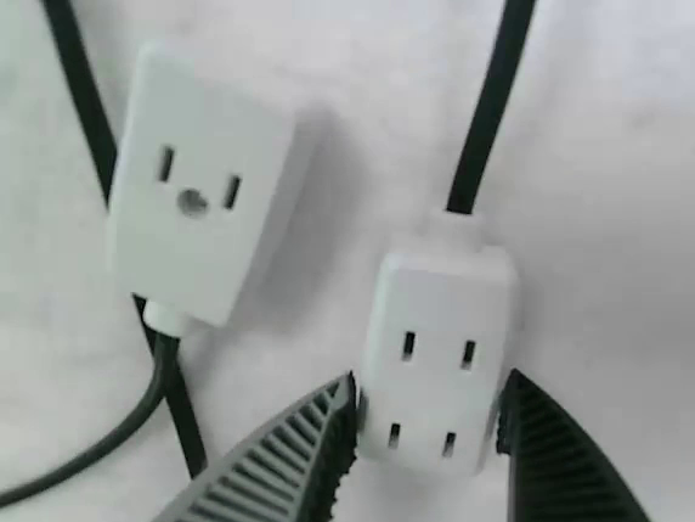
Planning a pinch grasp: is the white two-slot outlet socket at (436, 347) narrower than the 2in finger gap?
yep
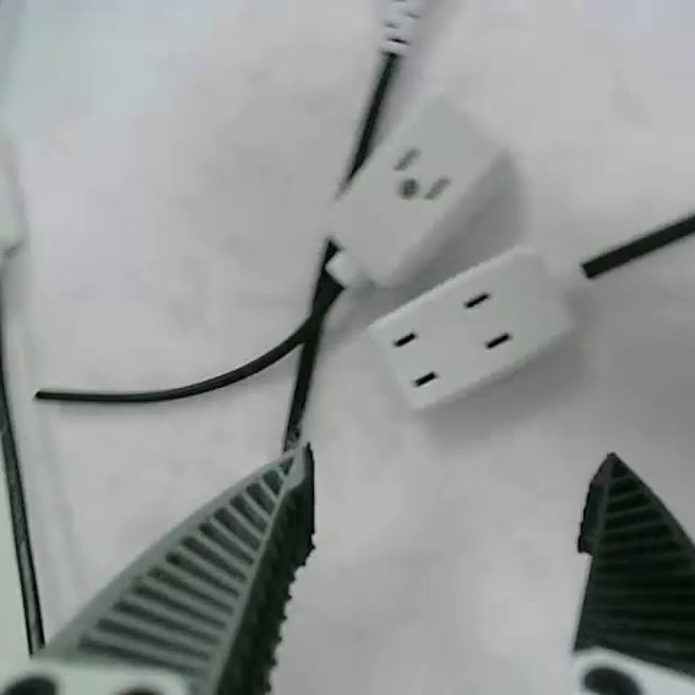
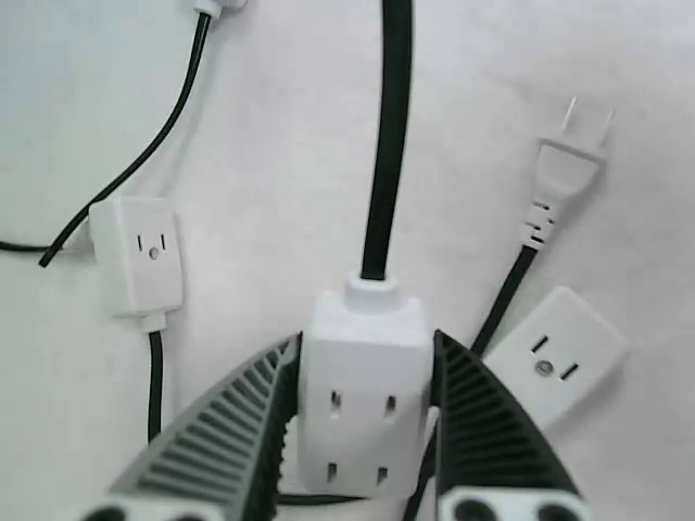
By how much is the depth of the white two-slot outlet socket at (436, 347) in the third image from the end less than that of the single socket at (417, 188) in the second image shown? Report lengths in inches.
2.4in
